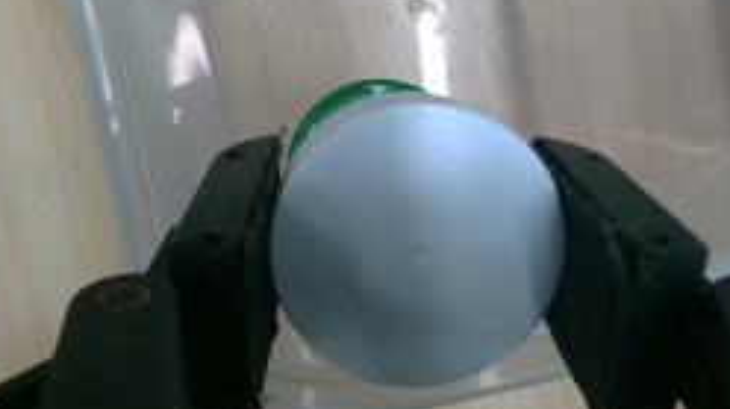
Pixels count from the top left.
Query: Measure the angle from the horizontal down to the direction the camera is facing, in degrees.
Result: 79°
